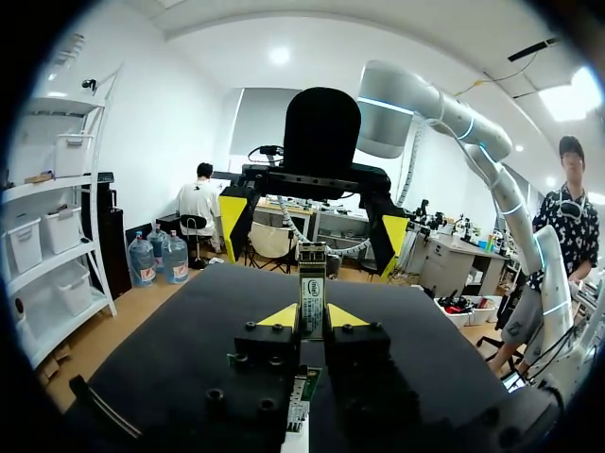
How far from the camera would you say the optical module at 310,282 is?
0.11 m.

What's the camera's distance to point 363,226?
2.74 m.

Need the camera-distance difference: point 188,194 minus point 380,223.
1.66 m.

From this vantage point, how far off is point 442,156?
2.58 m.

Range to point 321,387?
0.22 m.

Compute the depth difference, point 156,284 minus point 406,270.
-1.16 m.

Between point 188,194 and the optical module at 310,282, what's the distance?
2.16 m.

